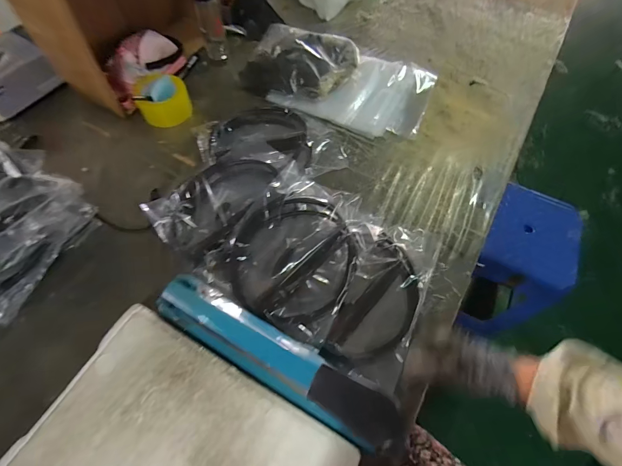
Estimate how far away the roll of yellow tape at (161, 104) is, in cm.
75.1
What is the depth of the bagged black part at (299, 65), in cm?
80.0
